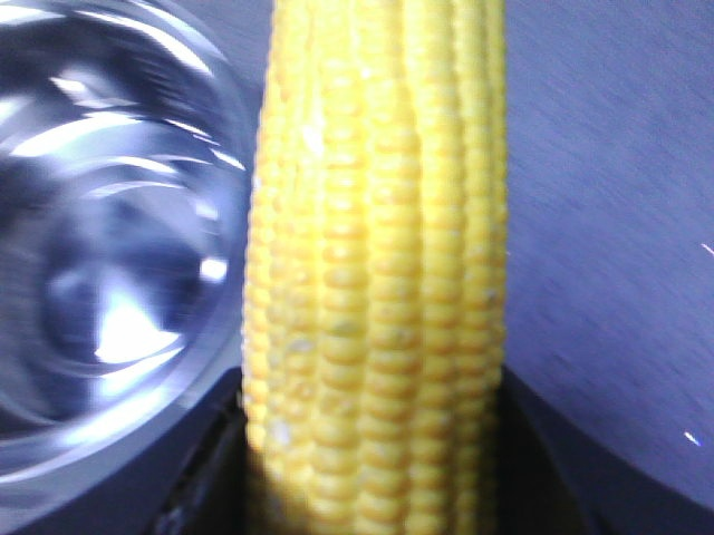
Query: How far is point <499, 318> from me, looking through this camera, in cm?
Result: Approx. 8.9 cm
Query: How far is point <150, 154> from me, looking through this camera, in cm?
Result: Approx. 32.4 cm
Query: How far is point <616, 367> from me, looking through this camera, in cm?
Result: Approx. 32.3 cm
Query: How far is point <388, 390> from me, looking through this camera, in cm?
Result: Approx. 7.8 cm
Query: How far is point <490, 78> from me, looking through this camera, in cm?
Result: Approx. 8.6 cm
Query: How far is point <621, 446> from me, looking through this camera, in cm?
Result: Approx. 30.8 cm
